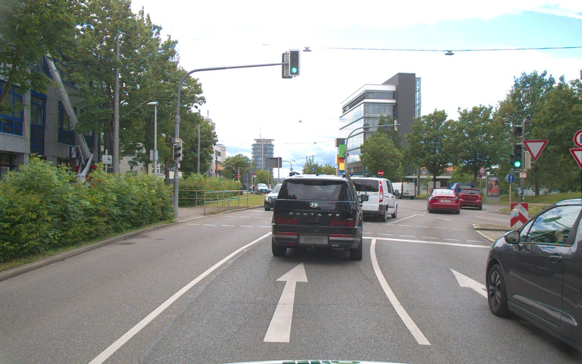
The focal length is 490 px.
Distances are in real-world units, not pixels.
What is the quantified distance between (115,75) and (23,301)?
105 feet

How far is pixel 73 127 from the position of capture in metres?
32.5

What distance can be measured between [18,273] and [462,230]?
15.3m

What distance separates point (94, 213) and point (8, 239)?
130 inches

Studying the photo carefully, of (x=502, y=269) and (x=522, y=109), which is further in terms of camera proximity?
(x=522, y=109)

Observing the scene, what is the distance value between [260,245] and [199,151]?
55361 mm

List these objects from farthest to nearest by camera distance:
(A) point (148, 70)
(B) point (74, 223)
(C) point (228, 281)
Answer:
(A) point (148, 70) → (B) point (74, 223) → (C) point (228, 281)

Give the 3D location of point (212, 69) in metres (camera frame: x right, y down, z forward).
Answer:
(-3.36, -4.24, 19.87)

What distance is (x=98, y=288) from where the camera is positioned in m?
7.38

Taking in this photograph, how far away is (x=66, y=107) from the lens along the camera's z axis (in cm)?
3129

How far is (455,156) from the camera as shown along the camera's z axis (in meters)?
51.2

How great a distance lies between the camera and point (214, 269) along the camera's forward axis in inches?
342

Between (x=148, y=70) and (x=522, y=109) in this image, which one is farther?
(x=522, y=109)

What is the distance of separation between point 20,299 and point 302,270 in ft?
14.4

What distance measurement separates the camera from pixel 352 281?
7.82 meters

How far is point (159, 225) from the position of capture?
16.5 meters

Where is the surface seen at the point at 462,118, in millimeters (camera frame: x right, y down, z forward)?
(17321, -5947, 50739)

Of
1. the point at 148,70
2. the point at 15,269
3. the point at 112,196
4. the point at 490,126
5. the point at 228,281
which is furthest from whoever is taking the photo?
the point at 490,126

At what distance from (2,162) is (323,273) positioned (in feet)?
99.3

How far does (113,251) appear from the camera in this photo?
1153 cm

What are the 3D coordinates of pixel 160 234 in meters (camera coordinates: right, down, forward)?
(-4.12, 1.59, 14.90)

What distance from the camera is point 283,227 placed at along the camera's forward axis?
9178 millimetres

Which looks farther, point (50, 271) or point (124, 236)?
point (124, 236)
